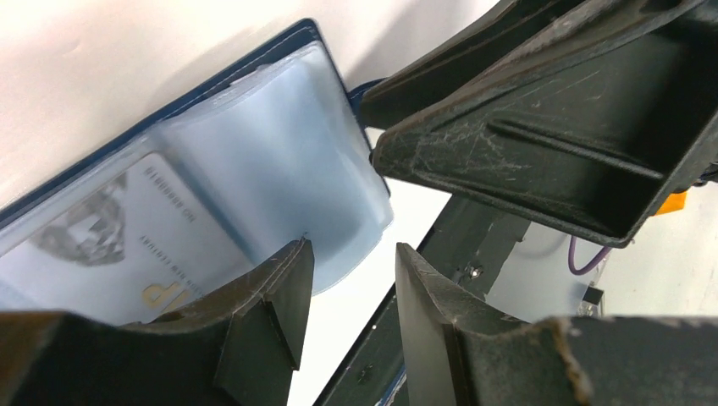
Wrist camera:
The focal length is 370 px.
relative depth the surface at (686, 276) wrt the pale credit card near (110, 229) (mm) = 1708
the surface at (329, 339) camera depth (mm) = 218
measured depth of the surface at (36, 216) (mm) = 108
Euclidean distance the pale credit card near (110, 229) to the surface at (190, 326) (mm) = 79
